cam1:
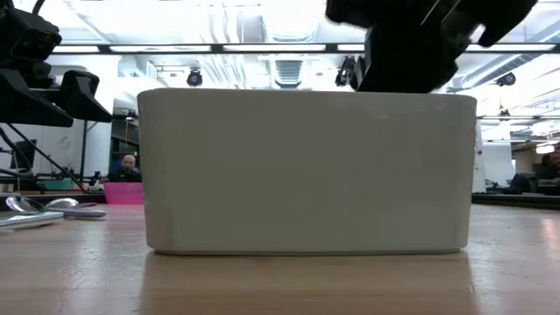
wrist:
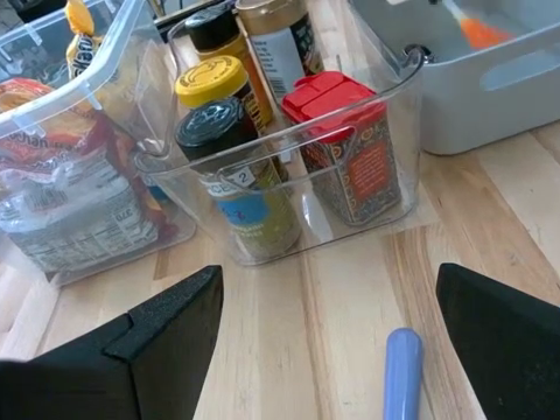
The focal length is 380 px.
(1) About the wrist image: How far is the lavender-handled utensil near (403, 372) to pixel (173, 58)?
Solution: Roughly 361 mm
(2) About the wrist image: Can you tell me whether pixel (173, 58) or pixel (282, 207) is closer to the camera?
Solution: Pixel (282, 207)
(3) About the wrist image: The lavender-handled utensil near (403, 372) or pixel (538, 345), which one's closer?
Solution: Pixel (538, 345)
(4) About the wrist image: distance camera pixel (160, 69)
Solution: Roughly 351 mm
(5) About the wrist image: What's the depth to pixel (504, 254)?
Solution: Roughly 212 mm
